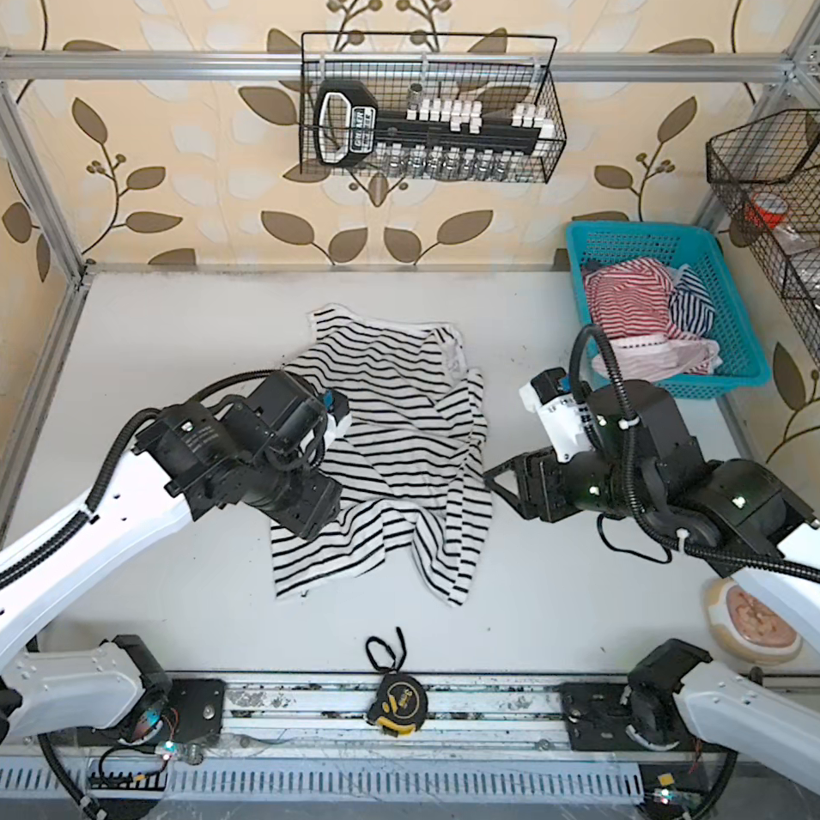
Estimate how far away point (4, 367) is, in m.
1.012
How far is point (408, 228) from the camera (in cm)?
120.4
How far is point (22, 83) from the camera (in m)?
0.977
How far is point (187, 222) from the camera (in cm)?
118.0
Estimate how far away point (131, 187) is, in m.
1.126
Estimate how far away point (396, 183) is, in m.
1.117
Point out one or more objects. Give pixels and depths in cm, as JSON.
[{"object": "red white striped tank top", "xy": [629, 300], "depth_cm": 107.3}, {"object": "black white tool set", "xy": [430, 138], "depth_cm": 84.9}]
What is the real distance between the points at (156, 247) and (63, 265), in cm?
18.6
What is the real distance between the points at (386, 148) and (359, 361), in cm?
37.3
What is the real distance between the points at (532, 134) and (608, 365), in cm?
43.7
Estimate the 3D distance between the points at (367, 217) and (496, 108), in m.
0.310
